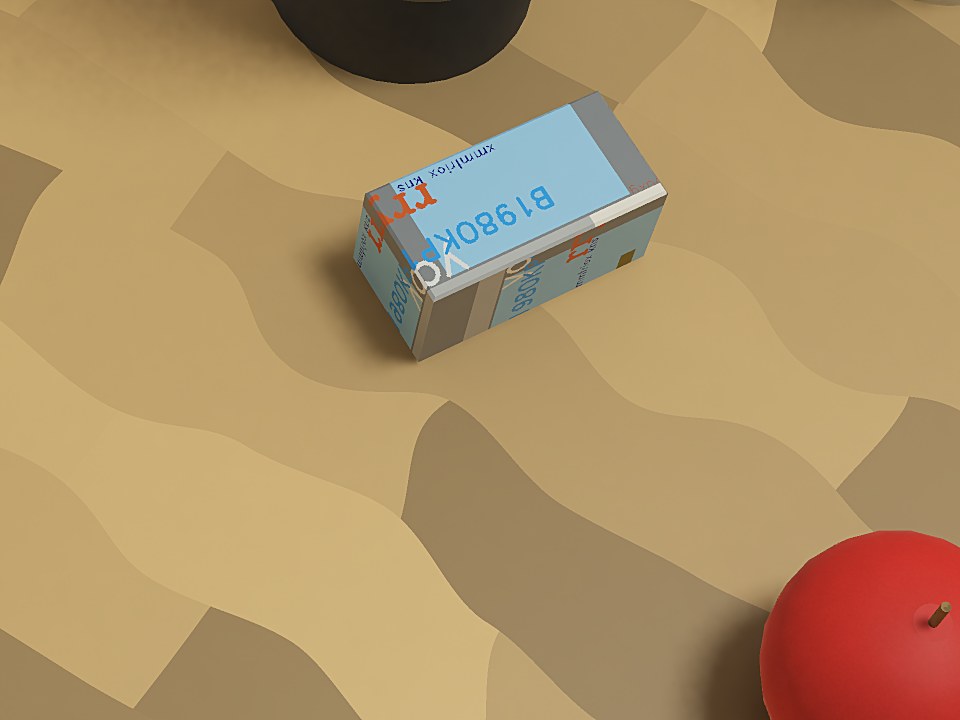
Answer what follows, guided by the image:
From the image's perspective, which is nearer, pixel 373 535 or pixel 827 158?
pixel 373 535

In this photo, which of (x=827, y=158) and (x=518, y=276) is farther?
(x=827, y=158)

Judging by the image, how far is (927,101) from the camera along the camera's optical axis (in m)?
0.736

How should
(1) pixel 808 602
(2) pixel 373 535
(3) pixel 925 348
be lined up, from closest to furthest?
(1) pixel 808 602, (2) pixel 373 535, (3) pixel 925 348

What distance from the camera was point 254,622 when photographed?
2.099ft

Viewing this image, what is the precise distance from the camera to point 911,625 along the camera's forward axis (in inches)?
23.49

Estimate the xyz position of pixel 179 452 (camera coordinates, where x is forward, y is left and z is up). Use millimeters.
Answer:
(657, 76, -23)

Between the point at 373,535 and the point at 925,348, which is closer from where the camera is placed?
the point at 373,535

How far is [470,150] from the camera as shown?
2.189ft

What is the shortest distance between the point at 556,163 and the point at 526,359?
5.3 centimetres

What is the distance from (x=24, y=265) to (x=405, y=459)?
11.2 centimetres

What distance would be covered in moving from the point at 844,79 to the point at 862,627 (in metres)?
0.198

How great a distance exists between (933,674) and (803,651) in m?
0.031

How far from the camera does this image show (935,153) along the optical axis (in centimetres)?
72.9

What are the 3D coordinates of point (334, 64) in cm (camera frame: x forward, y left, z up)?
(71.4, 4.0, 8.1)

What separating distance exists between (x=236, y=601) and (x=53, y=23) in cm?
17.5

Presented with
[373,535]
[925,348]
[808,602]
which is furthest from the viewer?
[925,348]

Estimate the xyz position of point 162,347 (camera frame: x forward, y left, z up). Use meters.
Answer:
(0.670, 0.082, 0.003)

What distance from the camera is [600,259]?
0.685 meters

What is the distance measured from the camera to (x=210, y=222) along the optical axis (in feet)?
2.257

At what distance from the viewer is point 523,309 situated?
0.685 metres

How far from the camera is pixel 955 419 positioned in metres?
0.692
